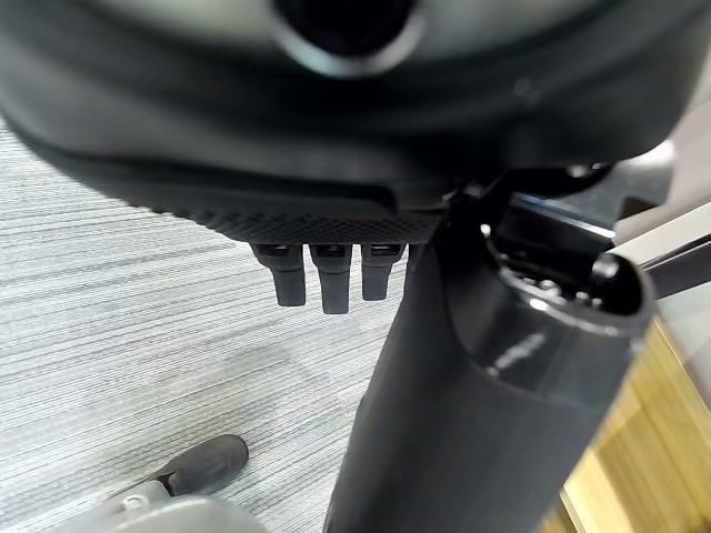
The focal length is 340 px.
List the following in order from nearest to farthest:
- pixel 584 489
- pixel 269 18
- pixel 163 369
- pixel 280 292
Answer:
pixel 269 18, pixel 280 292, pixel 584 489, pixel 163 369

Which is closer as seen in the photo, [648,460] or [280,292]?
[280,292]

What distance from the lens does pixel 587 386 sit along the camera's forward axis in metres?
0.05

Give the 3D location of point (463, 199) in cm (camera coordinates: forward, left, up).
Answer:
(6.7, -1.9, 1.6)

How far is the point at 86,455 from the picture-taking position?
1.392ft

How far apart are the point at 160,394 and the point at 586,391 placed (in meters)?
0.55

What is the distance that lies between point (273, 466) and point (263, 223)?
1.735ft

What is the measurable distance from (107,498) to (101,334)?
0.21 m

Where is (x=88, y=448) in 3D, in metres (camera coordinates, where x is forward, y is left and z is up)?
(0.427, 0.362, -0.215)

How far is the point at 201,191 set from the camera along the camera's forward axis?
0.06 m

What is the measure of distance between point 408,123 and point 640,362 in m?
0.56

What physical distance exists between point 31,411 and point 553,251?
23.72 inches

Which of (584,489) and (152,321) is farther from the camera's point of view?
(152,321)

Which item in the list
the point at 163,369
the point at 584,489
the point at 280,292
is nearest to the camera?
the point at 280,292

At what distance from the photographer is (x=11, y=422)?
40.3cm

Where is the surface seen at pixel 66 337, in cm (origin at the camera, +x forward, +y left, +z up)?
(45.0, 40.9, -7.7)

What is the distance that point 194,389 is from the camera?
49.2 cm

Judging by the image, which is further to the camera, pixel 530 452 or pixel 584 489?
pixel 584 489

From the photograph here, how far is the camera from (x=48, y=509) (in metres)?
0.40

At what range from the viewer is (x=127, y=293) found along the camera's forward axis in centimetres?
49.1

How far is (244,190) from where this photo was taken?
6.1cm

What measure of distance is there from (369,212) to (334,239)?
0.082ft

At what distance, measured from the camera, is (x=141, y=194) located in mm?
60
